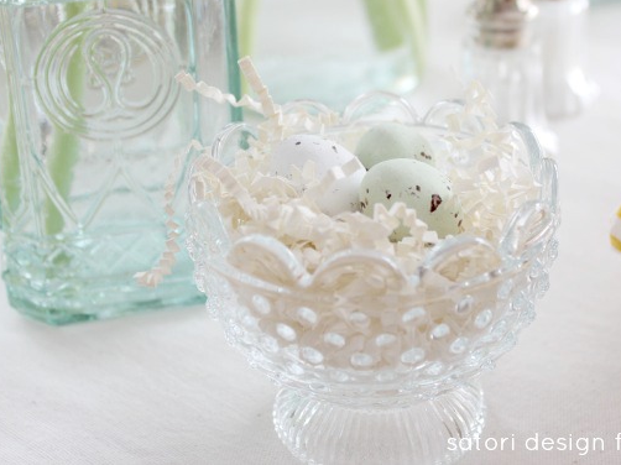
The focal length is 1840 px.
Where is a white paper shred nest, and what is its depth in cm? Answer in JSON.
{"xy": [328, 238], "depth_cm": 55.2}
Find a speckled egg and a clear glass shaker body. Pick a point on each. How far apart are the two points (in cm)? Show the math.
Speckled egg: at (412, 194), depth ≈ 56.1 cm
Clear glass shaker body: at (563, 55), depth ≈ 78.2 cm
Offset in the image plane ≈ 9.1 cm
Depth offset = 78.2 - 56.1 = 22.1 cm
Total distance = √(offset in the image plane² + depth offset²) = √(9.1² + 22.1²) = 23.9 cm
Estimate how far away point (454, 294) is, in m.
0.544
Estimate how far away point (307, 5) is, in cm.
75.8
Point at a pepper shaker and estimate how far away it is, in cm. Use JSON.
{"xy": [506, 46], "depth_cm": 75.0}
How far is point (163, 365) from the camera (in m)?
0.627
